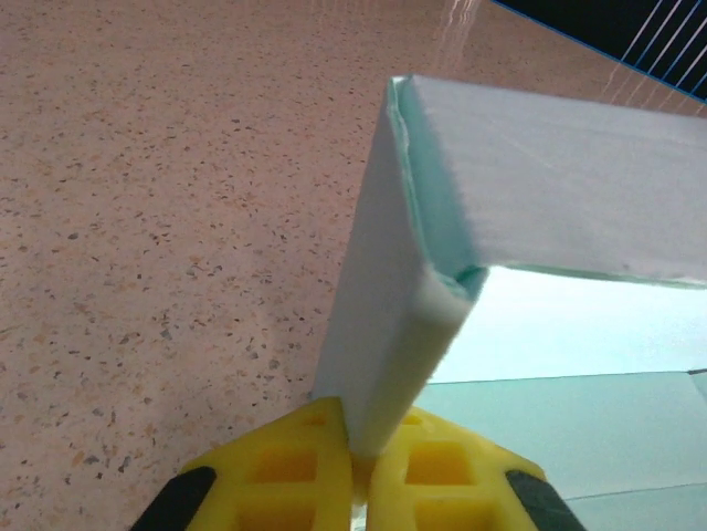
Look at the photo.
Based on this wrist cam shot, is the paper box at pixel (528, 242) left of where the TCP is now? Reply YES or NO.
NO.

